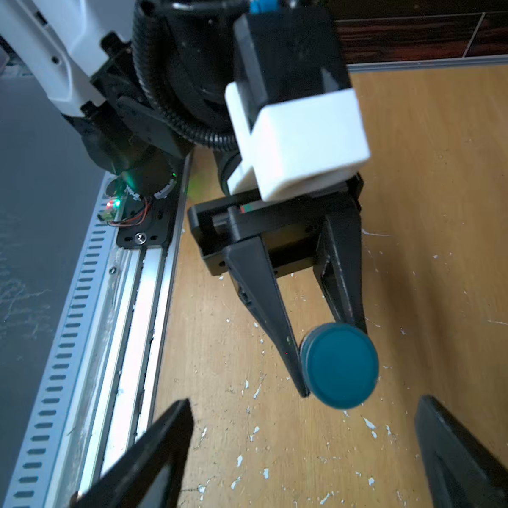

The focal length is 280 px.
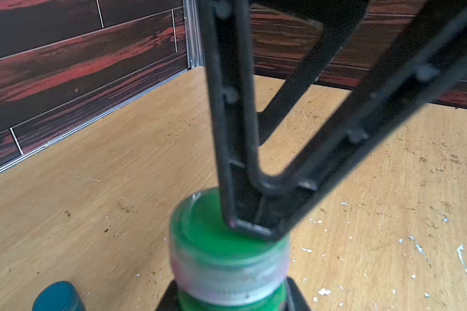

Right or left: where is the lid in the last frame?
left
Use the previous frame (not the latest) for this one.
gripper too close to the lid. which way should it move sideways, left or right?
left
